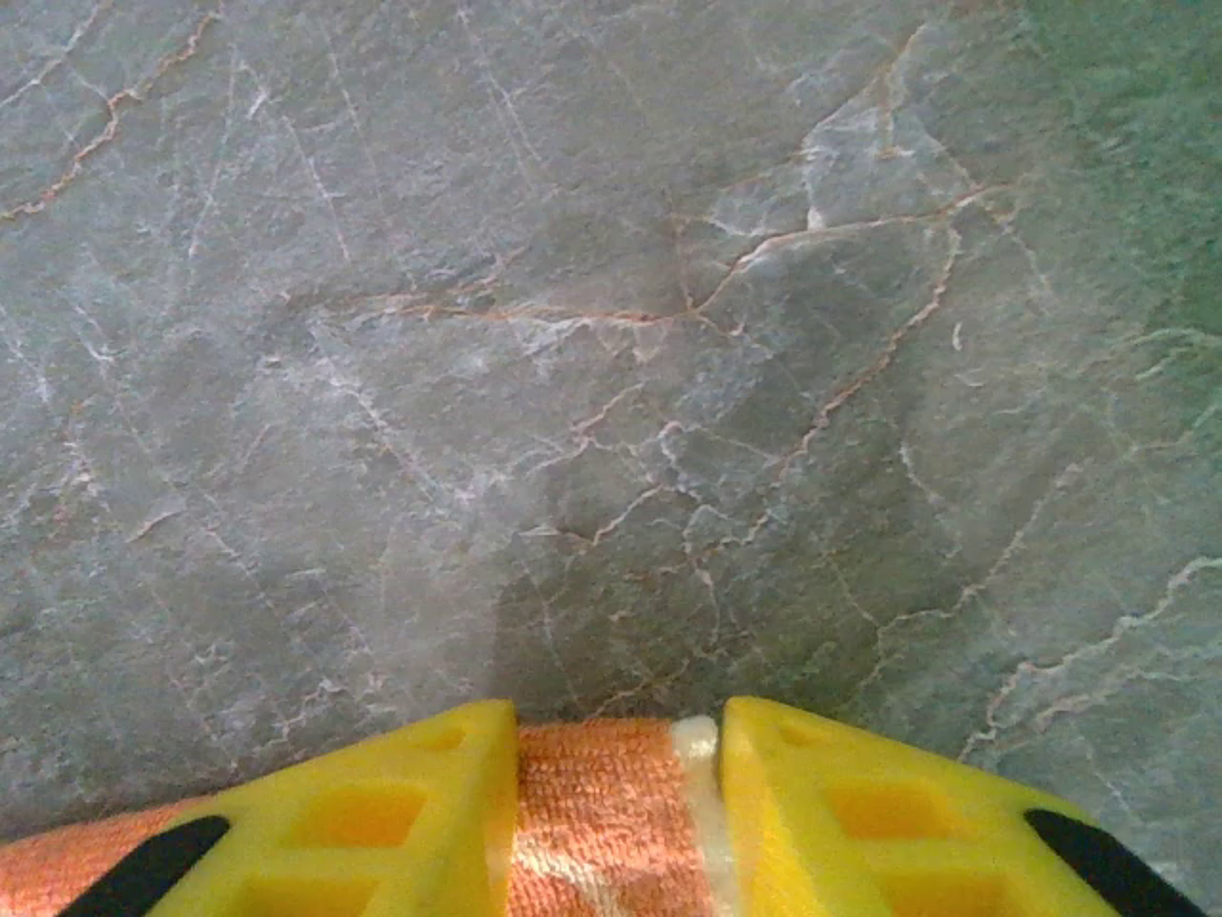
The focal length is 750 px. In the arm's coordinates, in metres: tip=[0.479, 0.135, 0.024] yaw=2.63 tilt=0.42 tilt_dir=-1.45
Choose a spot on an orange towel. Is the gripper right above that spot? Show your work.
Orange towel: at (604, 845)
Going straight down, the gripper lands at: (623, 729)
Error right in the picture ≈ -0.002 m
Error up in the picture ≈ -0.014 m
Picture right, in the arm's axes = (cos(yaw), sin(yaw)) = (cos(2.63), sin(2.63)) = (-0.872, 0.490)
Picture up, in the arm's axes = (-sin(yaw), cos(yaw)) = (-0.490, -0.872)
Move = error right × picture right + error up × picture up = -0.002 × (-0.872, 0.490) + (-0.014) × (-0.490, -0.872) = (0.009, 0.011) m
Target = tip + move = (0.479, 0.135) + (0.009, 0.011) = (0.488, 0.146) m
Length of the move = √(0.009² + 0.011²) = 0.014 m
Lined up (within 0.02 m)? 0.014 < 0.02, so yes
